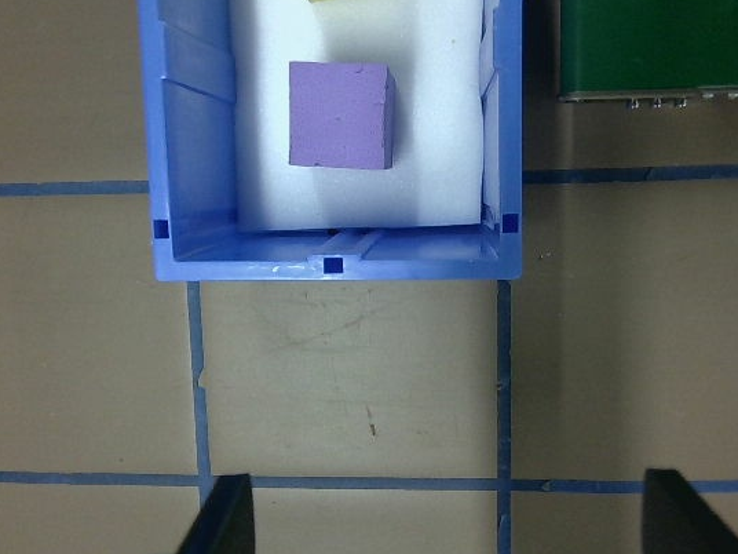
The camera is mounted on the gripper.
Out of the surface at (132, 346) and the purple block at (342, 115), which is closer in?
the purple block at (342, 115)
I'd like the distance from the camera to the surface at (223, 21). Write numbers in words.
forty-three centimetres
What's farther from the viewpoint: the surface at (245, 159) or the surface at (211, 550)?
the surface at (245, 159)
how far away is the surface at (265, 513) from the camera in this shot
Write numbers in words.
fifty-three centimetres
